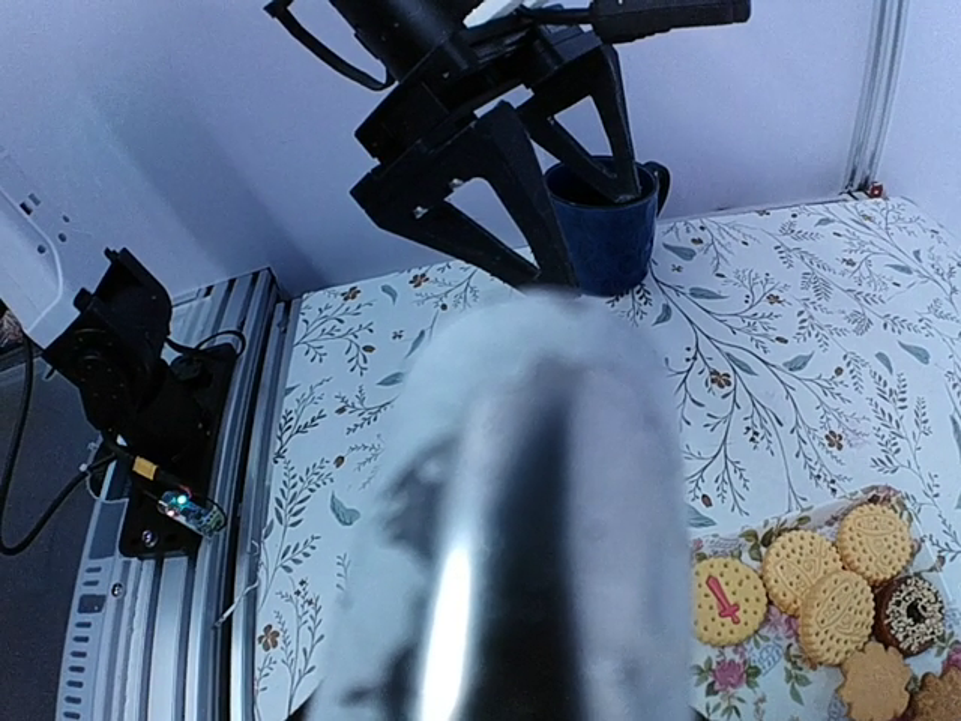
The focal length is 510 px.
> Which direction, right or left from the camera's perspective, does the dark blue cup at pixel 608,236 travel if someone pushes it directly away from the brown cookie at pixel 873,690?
Left
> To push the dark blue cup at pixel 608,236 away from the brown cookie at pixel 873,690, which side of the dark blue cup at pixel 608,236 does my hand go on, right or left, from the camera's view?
Right
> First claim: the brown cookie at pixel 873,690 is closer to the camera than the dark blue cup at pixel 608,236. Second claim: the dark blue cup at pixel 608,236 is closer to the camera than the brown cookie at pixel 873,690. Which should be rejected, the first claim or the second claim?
The second claim
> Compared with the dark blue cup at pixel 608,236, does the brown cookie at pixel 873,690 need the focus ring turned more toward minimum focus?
Yes
